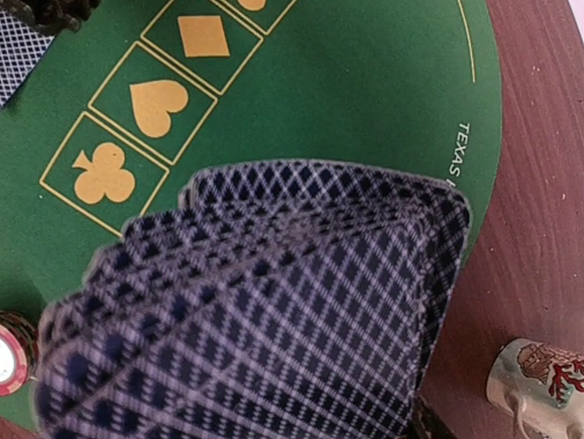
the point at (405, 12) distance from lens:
9.5 inches
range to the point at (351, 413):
2.6 inches
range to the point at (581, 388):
9.2 inches
